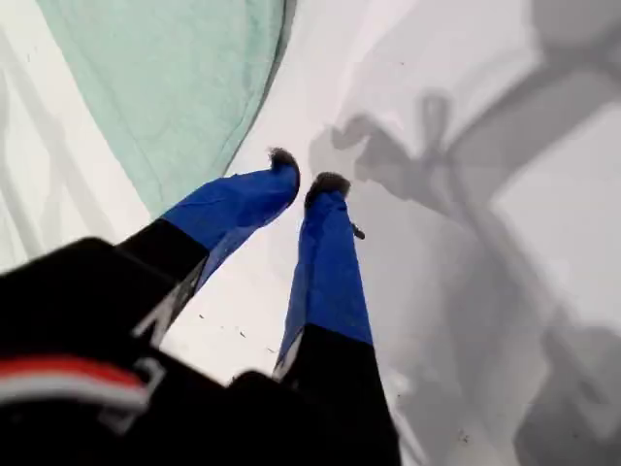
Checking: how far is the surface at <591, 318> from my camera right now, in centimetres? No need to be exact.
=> About 13 centimetres.
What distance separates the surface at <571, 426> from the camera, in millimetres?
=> About 145 millimetres.
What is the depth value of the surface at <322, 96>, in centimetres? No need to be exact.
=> About 17 centimetres.
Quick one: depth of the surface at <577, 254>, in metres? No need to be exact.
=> About 0.13 metres.
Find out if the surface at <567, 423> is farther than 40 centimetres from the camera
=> No.
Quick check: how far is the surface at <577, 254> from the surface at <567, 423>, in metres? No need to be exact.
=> About 0.06 metres.
